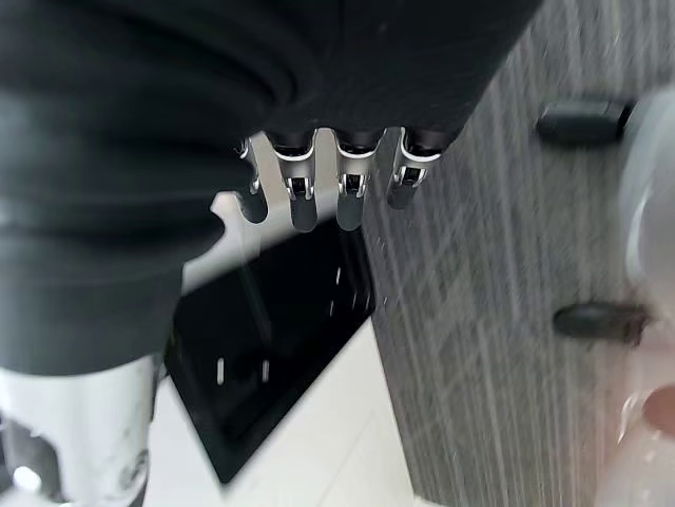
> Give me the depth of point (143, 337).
~62 millimetres
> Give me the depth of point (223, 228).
~69 millimetres
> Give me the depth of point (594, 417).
~718 millimetres
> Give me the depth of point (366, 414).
~841 millimetres
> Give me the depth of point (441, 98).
~75 millimetres
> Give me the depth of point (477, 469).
~962 millimetres
